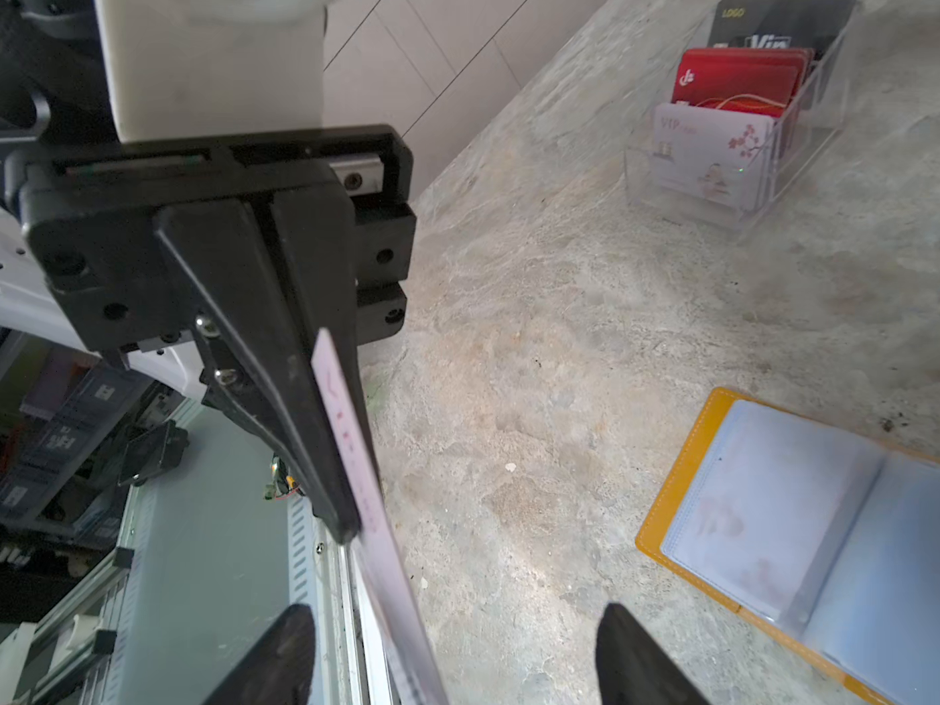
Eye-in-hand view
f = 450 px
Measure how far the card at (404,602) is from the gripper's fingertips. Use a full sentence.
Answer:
The card at (404,602) is located 1.0 cm from the end effector's fingertips.
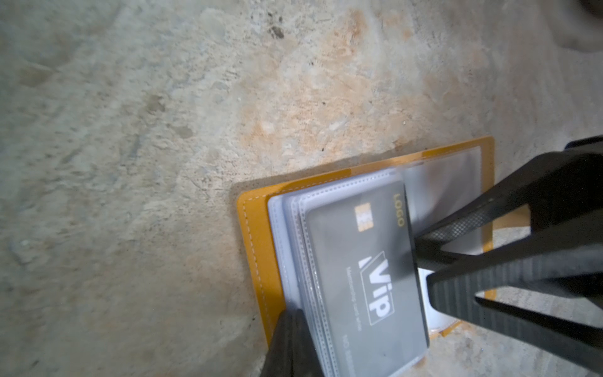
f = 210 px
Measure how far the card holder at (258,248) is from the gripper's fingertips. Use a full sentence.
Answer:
The card holder at (258,248) is located 3.5 cm from the end effector's fingertips.
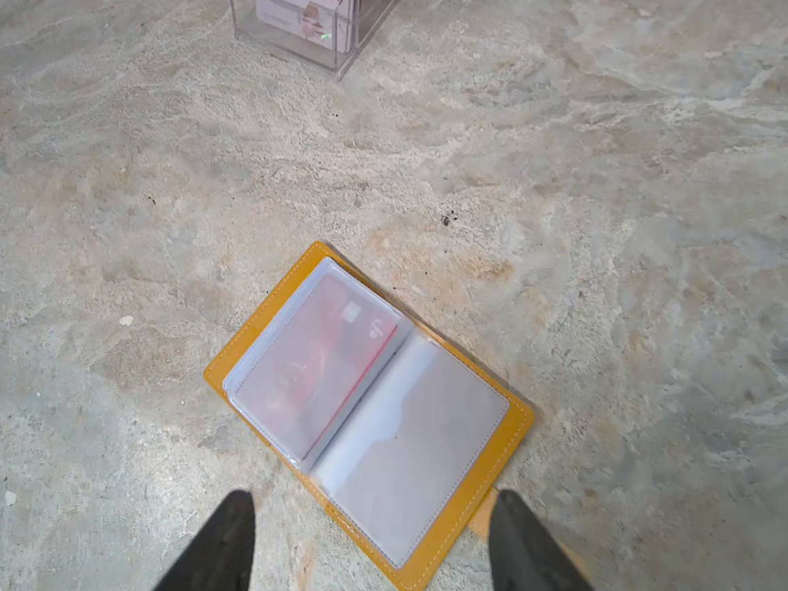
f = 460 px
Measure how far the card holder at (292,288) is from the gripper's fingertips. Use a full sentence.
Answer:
The card holder at (292,288) is located 19.7 cm from the end effector's fingertips.
